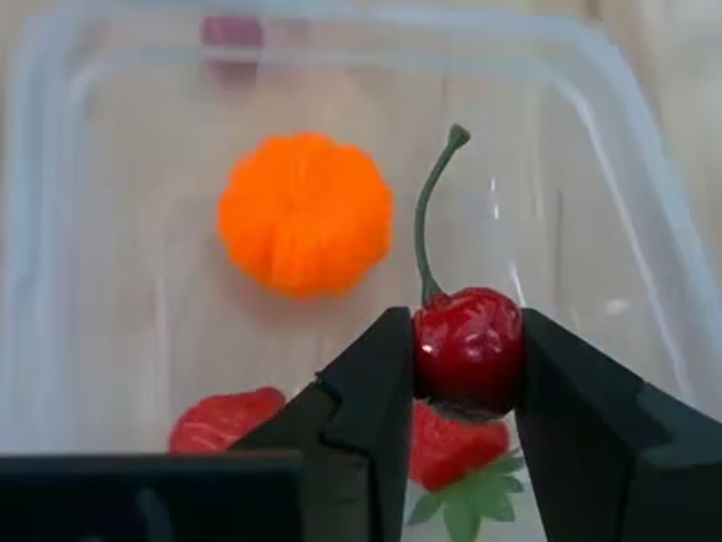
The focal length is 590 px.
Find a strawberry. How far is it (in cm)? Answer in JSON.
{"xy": [226, 416], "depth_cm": 14.6}
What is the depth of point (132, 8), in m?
0.138
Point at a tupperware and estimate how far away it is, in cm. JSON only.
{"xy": [141, 331], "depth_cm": 17.5}
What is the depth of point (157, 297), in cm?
18.0
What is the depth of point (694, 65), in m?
0.311
